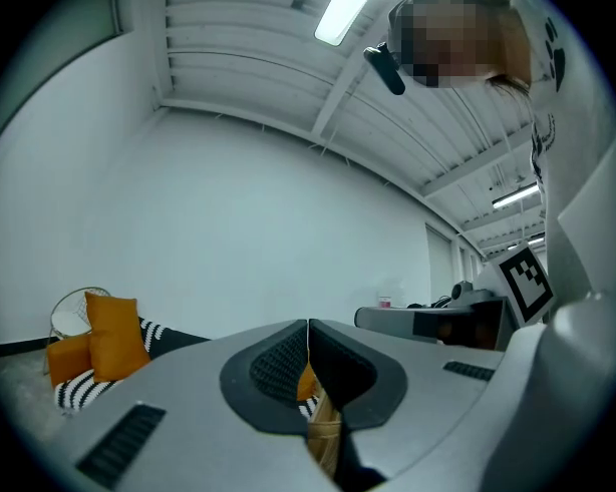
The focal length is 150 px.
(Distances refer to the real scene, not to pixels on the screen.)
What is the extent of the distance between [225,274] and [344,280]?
1.146 m

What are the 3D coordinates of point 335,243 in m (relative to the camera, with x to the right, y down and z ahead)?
(0.299, -0.022, 1.628)

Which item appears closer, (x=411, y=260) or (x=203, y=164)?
(x=203, y=164)

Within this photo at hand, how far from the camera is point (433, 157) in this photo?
1.749 meters

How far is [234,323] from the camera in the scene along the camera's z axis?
1.058 meters

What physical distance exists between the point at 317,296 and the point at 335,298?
202 mm

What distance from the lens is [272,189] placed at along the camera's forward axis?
1.506 m

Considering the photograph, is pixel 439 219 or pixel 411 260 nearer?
pixel 411 260

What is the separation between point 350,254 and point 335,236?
260 millimetres

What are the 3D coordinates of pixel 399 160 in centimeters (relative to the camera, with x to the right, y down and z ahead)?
(144.9, -135.5, 200.8)

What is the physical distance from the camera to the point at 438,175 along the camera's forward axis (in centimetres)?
203.3

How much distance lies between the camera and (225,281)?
1125 mm

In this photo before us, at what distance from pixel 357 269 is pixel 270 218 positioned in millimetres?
1084

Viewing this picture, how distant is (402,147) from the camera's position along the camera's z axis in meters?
1.777

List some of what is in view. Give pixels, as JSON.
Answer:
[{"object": "tan strap", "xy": [323, 433]}]

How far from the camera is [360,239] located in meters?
1.779

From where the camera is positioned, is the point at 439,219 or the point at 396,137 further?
the point at 439,219

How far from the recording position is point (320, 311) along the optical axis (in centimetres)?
136.8
